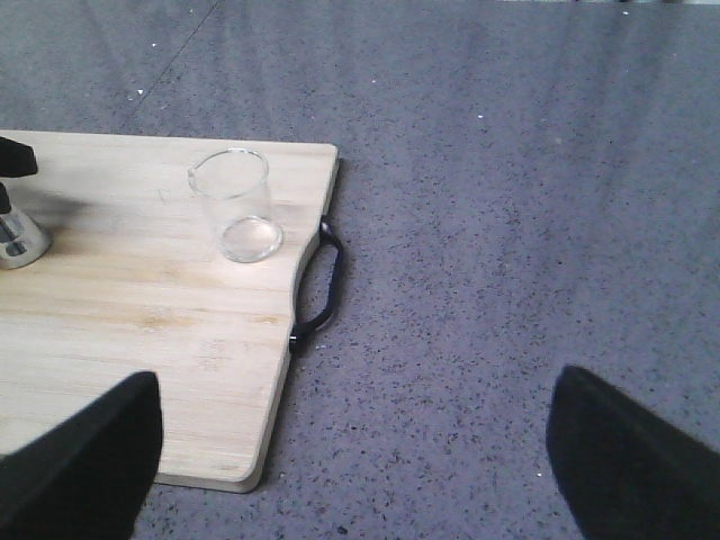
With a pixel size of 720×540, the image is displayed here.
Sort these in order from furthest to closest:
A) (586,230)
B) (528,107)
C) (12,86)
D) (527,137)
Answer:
1. (12,86)
2. (528,107)
3. (527,137)
4. (586,230)

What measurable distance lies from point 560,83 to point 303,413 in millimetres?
409

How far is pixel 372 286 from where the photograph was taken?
0.37m

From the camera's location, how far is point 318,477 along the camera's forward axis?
0.28 metres

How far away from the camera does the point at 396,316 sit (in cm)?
35.3

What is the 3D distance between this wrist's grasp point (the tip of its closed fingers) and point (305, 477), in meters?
0.19

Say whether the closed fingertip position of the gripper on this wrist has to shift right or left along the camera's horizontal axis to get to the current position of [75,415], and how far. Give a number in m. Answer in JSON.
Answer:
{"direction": "left", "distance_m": 0.047}

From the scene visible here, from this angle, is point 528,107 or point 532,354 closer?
point 532,354

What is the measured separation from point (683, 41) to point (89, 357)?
630 millimetres

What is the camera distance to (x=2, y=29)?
664mm

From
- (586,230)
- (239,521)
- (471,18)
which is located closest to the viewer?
(239,521)

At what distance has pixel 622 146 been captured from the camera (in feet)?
1.53

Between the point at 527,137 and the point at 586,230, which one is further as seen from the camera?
the point at 527,137

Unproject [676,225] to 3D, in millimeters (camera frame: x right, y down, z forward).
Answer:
(225, -24, 400)

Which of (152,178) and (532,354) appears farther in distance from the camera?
(152,178)

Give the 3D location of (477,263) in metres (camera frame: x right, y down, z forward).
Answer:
(0.078, 0.004, 0.382)

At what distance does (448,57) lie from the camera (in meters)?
0.58

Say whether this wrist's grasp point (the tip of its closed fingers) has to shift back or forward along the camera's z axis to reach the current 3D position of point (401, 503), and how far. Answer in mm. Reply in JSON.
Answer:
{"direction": "forward", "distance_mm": 157}

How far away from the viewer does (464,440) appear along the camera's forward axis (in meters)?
0.30

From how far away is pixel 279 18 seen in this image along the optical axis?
2.168 ft

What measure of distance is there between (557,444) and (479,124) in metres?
0.43

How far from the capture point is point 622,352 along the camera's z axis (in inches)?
12.98

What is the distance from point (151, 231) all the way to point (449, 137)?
0.849 ft

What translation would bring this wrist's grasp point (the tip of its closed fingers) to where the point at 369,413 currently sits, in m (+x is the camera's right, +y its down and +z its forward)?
(0.002, 0.055, 0.190)

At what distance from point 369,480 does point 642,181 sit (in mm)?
316

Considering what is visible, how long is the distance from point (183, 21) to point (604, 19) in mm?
487

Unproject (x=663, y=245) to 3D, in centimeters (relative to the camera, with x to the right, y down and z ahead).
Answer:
(20.8, -0.9, 38.7)
